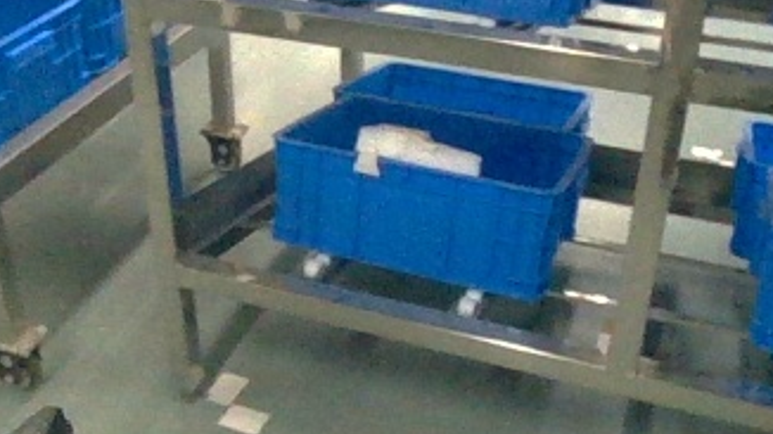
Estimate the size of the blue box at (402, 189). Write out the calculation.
Real span ≈ 42.8 cm
Edges: (277, 166), (571, 221)
Span in pixels = √((571 − 277)² + (221 − 166)²) = 299 px
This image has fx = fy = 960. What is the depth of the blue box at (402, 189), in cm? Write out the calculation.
Distance = focal length × real span / span in pixels = 960 × 42.8 / 299 = 137.4 cm
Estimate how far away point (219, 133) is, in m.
2.13
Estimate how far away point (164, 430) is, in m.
1.49
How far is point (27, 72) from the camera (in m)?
1.46
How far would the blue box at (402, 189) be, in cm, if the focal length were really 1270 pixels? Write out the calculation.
Distance = focal length × real span / span in pixels = 1270 × 42.8 / 299 = 181.8 cm
